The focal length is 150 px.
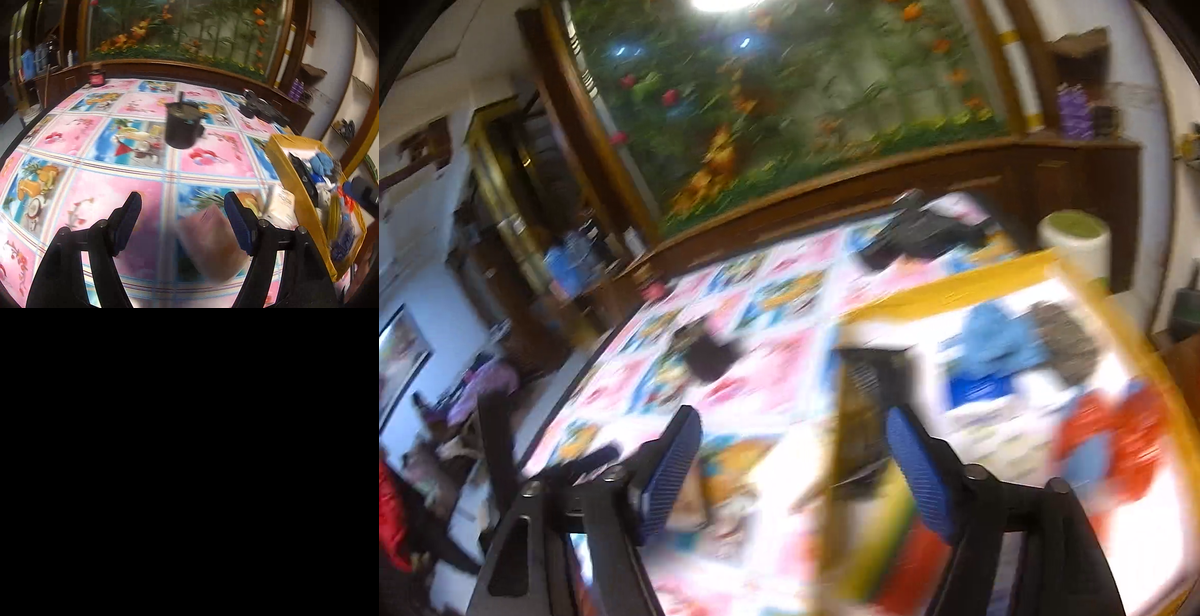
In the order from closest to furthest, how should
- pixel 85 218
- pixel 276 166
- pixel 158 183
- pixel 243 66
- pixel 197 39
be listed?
pixel 85 218, pixel 158 183, pixel 276 166, pixel 197 39, pixel 243 66

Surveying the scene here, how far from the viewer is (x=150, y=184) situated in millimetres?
184

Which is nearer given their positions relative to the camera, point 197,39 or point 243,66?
point 197,39

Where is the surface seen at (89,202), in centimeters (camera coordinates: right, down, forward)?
(-11.2, 5.6, 14.7)

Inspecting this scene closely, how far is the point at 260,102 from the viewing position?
1.385 feet

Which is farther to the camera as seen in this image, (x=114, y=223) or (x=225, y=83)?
(x=225, y=83)

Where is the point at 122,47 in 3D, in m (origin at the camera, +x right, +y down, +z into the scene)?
(-0.484, -0.889, 0.879)

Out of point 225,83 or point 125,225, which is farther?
point 225,83

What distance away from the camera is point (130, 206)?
9.0cm

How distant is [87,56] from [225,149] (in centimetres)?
142.2

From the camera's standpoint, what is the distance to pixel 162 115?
1.022 feet

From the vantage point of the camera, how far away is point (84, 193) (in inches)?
6.02

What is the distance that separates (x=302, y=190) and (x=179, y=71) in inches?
44.30

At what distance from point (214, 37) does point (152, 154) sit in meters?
1.213

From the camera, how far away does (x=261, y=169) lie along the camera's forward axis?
0.769ft

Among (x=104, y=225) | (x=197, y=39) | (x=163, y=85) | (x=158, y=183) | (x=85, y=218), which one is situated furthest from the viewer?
(x=197, y=39)

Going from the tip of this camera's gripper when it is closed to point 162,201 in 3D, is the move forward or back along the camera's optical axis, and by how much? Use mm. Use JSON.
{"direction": "forward", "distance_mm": 38}

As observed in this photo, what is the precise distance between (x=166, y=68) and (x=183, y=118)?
1.012 m

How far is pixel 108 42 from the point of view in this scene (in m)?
0.827

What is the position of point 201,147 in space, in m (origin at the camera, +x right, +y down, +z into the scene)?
(0.034, -0.016, 0.251)

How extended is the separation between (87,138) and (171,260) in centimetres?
23.2

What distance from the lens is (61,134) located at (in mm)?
216

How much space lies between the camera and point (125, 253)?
117mm

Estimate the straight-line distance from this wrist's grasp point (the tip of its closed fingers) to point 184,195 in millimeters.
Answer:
51

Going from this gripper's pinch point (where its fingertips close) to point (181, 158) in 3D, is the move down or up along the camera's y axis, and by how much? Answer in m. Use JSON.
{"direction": "up", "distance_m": 0.032}

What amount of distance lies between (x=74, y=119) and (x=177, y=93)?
305 mm

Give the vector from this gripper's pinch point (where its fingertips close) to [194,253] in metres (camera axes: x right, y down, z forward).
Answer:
(0.012, 0.061, -0.009)
